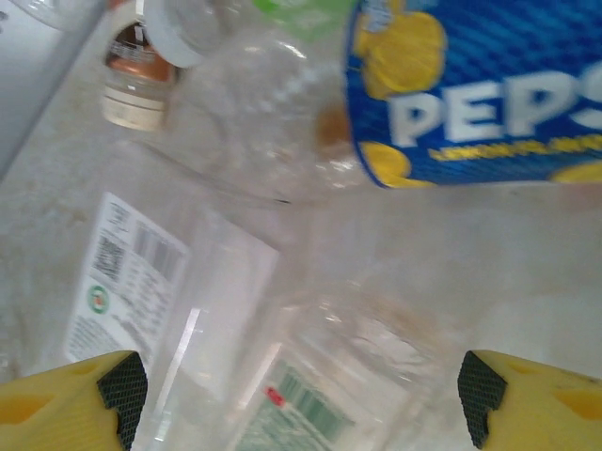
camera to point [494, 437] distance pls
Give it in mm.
Roughly 80 mm.

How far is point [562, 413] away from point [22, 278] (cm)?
Roughly 39.8 cm.

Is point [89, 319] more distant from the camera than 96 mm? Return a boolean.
True

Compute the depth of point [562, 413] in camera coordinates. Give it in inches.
Roughly 2.4 in.

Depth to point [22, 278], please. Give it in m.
Roughly 0.329 m.

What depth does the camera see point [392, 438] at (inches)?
Roughly 5.5 in.

